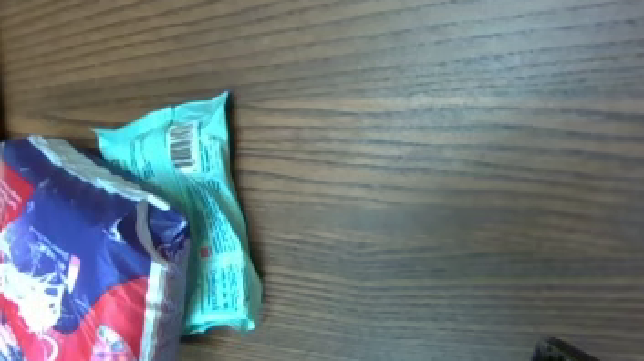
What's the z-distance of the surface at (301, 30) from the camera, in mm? 305 mm
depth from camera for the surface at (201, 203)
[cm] 30.2 cm
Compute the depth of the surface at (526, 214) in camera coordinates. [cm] 28.7 cm
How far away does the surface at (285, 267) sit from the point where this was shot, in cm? 32.1 cm
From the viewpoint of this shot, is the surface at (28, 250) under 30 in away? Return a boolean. True
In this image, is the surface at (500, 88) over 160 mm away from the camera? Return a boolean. True
